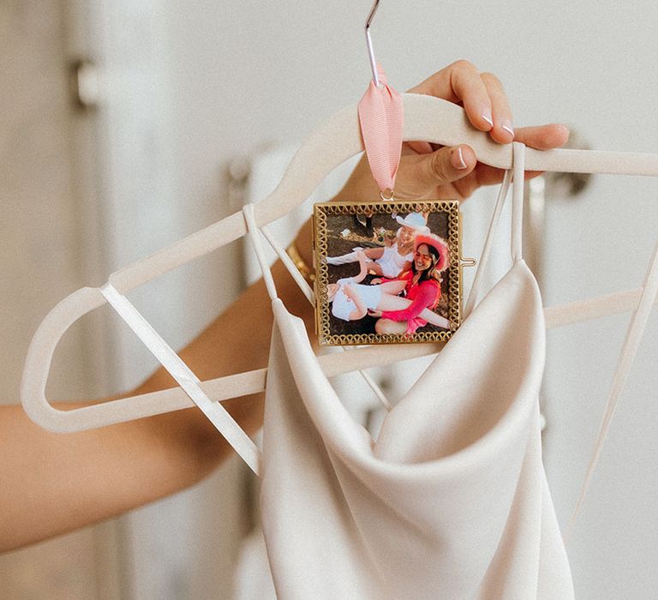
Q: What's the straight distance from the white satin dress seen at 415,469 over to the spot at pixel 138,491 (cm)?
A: 28.5 cm.
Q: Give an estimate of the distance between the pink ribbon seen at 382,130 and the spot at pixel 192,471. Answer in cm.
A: 34.2 cm.
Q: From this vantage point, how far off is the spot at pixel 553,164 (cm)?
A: 65.0 cm.
